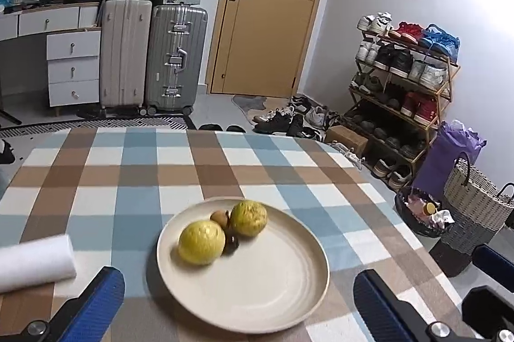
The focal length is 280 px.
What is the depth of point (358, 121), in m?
1.69
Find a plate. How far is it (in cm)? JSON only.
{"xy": [272, 284], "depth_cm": 30.4}
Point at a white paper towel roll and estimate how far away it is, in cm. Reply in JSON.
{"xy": [40, 261], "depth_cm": 22.0}
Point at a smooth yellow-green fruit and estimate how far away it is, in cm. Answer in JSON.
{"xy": [202, 241], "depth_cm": 28.3}
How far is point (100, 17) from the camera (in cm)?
124.4
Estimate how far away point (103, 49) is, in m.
1.35
